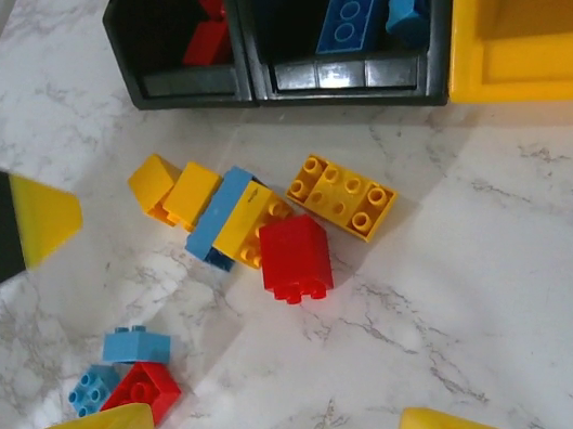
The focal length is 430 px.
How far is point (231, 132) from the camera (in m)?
0.328
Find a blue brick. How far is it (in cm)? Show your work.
Position in the image: (126, 346)
Endpoints: (104, 344), (170, 345)
Span in the image = √((170 - 104)² + (345 - 344)²) = 66 px
True span ≈ 4.4 cm
Distance = focal length · true span / span in the image = 430 · 4.4 / 66 = 28.7 cm
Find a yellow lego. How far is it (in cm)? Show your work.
Position in the image: (354, 203)
Endpoints: (328, 219), (353, 172)
Span in the image = √((353 - 328)² + (219 - 172)²) = 53 px
True span ≈ 3.1 cm
Distance = focal length · true span / span in the image = 430 · 3.1 / 53 = 25.2 cm
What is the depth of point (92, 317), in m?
0.347
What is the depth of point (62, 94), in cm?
45.7
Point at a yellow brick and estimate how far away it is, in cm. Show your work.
Position in the image: (198, 183)
Endpoints: (175, 222), (206, 168)
Span in the image = √((206 - 175)² + (222 - 168)²) = 62 px
True span ≈ 4.3 cm
Distance = focal length · true span / span in the image = 430 · 4.3 / 62 = 29.8 cm
